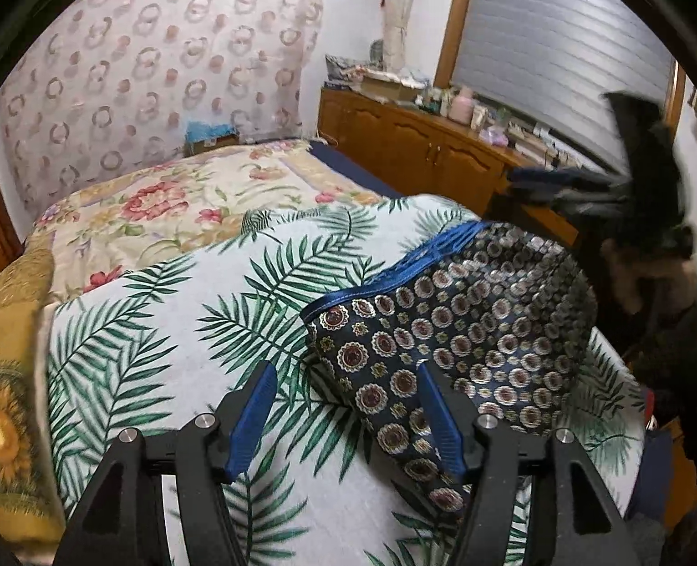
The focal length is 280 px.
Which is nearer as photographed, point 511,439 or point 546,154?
point 511,439

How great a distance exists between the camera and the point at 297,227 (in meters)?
0.271

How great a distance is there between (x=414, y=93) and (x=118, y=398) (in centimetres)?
186.7

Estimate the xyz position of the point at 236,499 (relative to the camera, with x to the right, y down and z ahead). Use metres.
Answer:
(-0.058, 0.110, 0.104)

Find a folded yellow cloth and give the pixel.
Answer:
[12,401]

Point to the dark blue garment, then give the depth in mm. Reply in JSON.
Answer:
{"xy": [481, 328], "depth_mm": 193}

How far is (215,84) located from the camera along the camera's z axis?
1284 millimetres

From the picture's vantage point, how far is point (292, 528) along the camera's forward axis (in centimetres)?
9.9

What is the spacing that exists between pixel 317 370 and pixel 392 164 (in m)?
1.609

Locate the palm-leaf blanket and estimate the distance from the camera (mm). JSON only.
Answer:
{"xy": [180, 336], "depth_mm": 167}

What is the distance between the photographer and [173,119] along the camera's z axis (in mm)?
1264

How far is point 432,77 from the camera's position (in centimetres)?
147.4

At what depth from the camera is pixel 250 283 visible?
0.212m

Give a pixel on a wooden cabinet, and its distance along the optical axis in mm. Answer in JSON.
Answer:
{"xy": [425, 142], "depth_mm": 1319}

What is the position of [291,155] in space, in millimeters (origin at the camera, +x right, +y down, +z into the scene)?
(-241, -541, 1091)

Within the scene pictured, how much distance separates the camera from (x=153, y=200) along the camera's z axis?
72.9 centimetres

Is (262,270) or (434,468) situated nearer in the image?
(434,468)

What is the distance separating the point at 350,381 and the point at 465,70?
79.25 inches

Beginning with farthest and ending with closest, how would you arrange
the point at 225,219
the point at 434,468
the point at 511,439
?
the point at 225,219 > the point at 434,468 > the point at 511,439

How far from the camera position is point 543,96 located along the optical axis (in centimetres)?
102.8

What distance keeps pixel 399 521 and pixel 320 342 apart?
0.363ft

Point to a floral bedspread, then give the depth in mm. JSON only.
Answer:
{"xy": [170, 209], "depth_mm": 698}
